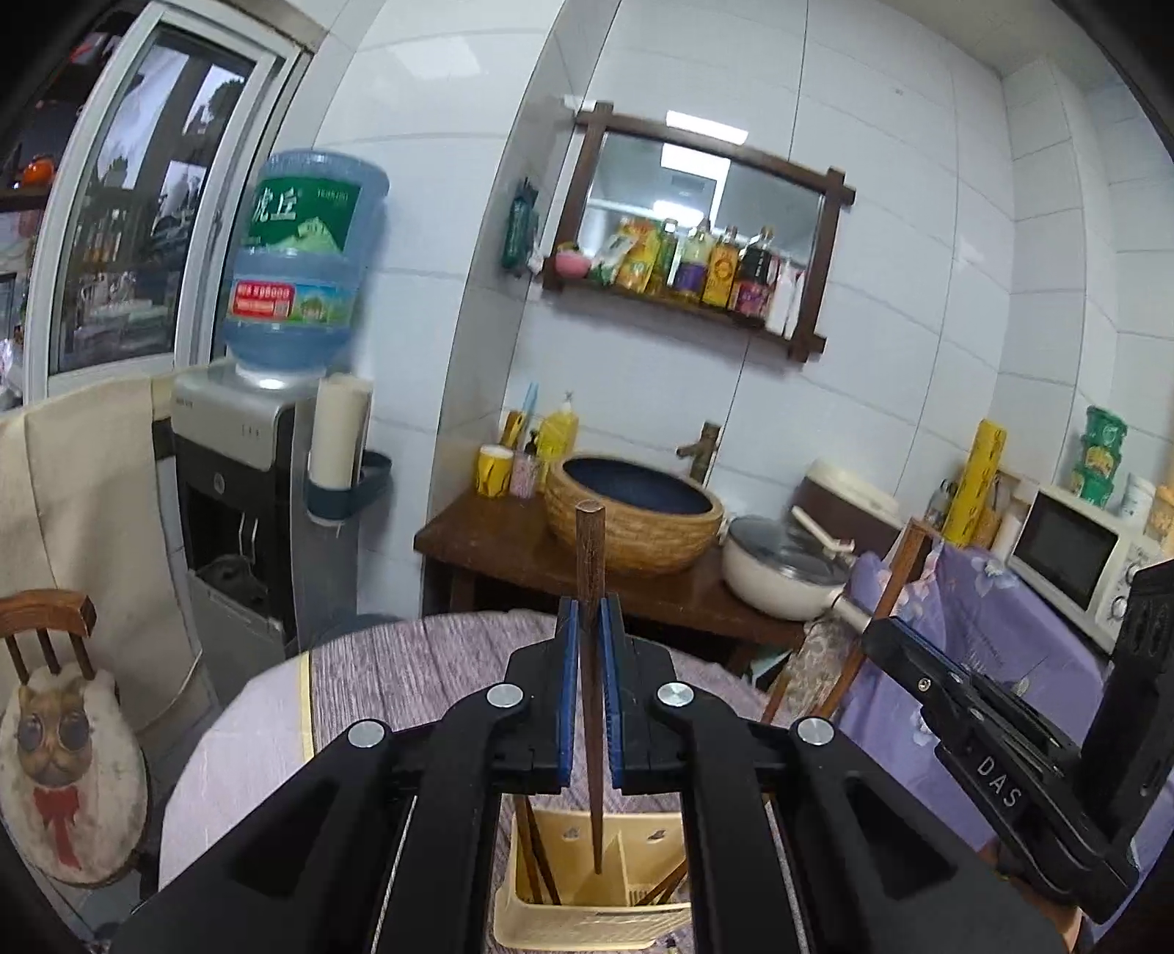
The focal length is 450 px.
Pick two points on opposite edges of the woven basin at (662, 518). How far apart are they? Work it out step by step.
Actual size ~ 33.9 cm
Opposite edges: (545, 493), (712, 541)
Apparent size = sqrt((712 - 545)**2 + (541 - 493)**2) = 174 px
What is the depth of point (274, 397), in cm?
54.9
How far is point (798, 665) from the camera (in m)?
0.792
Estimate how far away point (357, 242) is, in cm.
59.9
